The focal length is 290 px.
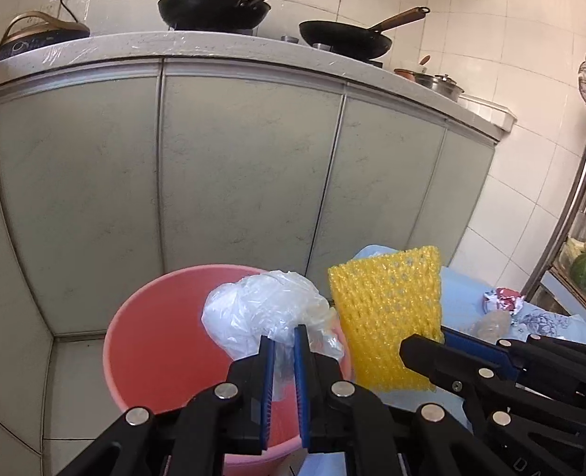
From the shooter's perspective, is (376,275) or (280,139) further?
(280,139)

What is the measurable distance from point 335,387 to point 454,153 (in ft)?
3.28

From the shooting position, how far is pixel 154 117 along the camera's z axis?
0.47 meters

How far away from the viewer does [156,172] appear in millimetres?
530

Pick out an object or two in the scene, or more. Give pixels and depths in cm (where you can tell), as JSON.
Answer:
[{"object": "yellow sleeve", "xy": [385, 311], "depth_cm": 13.8}, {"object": "open pink bucket", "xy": [156, 348], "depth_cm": 28.3}, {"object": "crumpled clear plastic bag", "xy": [263, 311]}]

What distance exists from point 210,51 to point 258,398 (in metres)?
0.55

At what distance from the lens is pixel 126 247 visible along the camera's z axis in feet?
1.90

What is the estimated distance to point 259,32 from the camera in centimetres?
91.1

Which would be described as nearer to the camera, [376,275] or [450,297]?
[376,275]

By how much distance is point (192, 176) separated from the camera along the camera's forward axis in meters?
0.57

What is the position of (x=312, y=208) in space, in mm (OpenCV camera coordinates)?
(49, -75, 737)

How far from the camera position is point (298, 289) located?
12.9 cm

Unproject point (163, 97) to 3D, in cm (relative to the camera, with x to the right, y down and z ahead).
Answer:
(-24.0, -27.2, 46.1)

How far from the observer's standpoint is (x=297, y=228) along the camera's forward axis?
2.463 ft

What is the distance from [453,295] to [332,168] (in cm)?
43.6

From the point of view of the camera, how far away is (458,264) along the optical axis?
45.98 inches

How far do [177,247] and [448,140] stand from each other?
86.4 cm

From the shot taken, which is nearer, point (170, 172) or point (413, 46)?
point (170, 172)
